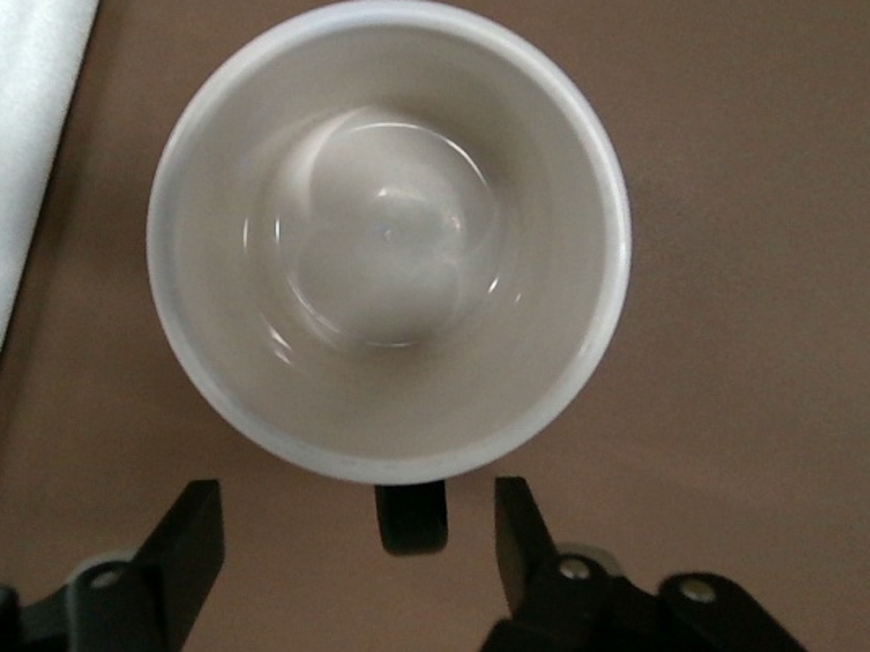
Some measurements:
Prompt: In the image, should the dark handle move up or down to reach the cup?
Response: up

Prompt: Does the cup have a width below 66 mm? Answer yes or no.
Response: no

